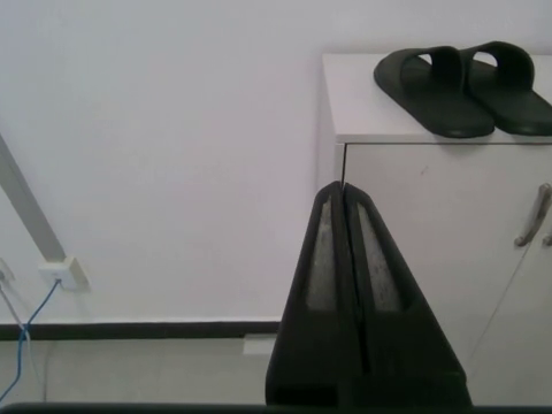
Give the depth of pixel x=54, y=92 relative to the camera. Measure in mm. Maybe 571 mm.
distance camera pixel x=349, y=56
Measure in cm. 50.8 cm from the camera.
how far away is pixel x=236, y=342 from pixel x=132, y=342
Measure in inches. ~9.7 in
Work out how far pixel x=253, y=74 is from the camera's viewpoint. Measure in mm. 547 mm, roughly.
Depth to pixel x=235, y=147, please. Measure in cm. 61.5 cm.
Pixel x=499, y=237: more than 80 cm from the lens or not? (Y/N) N
